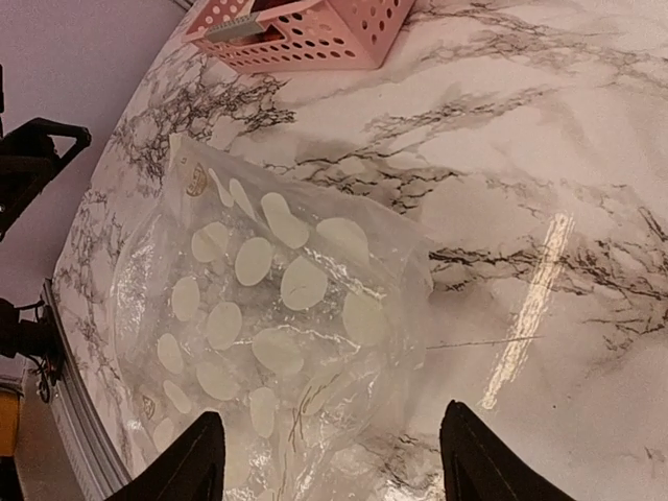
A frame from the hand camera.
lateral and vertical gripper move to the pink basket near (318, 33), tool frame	Left 0.2 inches and up 5.0 inches.
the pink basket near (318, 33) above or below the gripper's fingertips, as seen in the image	Above.
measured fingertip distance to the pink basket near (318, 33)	9.7 inches.
